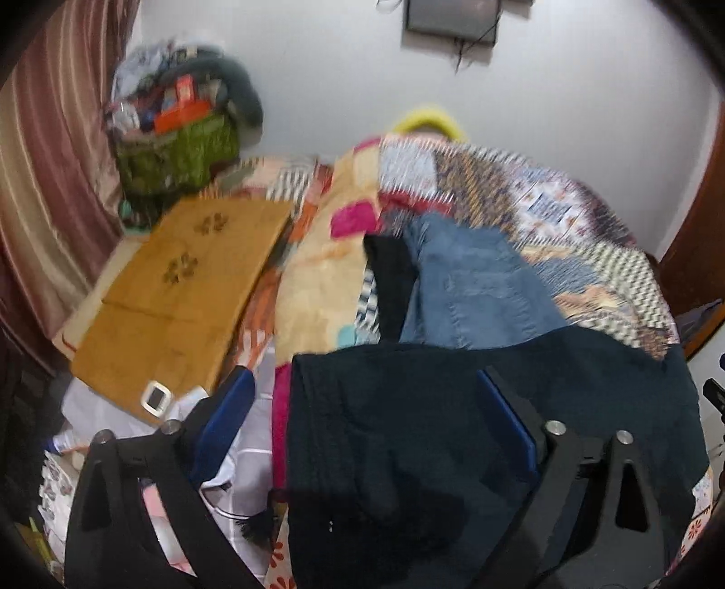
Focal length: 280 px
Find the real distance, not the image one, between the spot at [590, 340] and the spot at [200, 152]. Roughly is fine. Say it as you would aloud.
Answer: one hundred thirty-nine centimetres
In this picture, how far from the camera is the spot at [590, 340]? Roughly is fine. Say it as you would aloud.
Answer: twenty-three centimetres
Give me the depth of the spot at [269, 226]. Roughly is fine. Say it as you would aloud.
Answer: fifty-two centimetres
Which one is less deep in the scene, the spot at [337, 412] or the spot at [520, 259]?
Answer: the spot at [337, 412]
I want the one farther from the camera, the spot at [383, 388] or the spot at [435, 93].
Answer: the spot at [435, 93]
